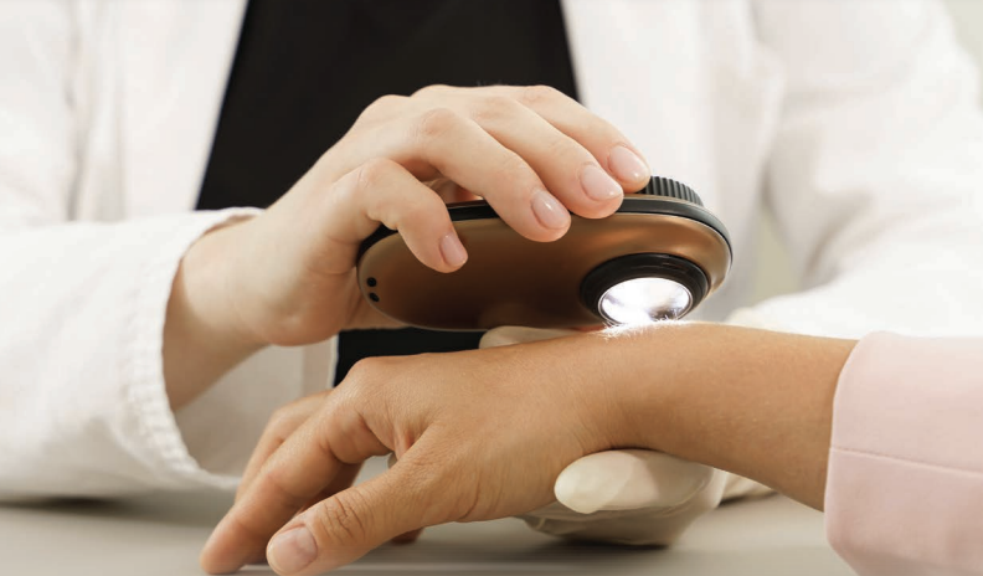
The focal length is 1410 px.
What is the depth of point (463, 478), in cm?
42.3
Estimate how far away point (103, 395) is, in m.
0.52
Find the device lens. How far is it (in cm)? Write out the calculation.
Pixel: (644, 301)
Edge pixels: (597, 307), (691, 297)
Size in the image = √((691 - 597)² + (307 - 297)²) = 95 px
Actual size ≈ 3.0 cm
Depth = focal length · actual size / size in the image = 1410 · 3.0 / 95 = 44.5 cm
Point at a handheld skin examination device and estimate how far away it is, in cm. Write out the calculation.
Pixel: (559, 271)
Edge pixels: (361, 289), (730, 248)
Size in the image = √((730 - 361)² + (289 - 248)²) = 371 px
Actual size ≈ 11.6 cm
Depth = focal length · actual size / size in the image = 1410 · 11.6 / 371 = 44.1 cm
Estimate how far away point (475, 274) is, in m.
0.44
